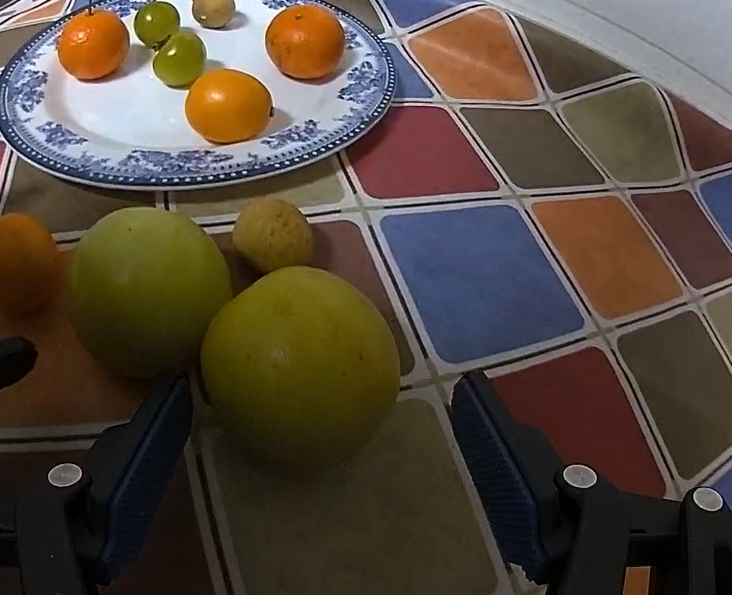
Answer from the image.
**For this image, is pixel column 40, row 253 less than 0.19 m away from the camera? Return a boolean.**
true

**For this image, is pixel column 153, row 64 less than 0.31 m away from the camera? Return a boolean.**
true

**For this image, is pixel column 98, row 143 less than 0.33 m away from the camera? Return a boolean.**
true

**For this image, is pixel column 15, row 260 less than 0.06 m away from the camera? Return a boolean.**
false

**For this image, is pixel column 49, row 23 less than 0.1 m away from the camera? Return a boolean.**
false

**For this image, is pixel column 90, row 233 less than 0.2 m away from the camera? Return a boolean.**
true

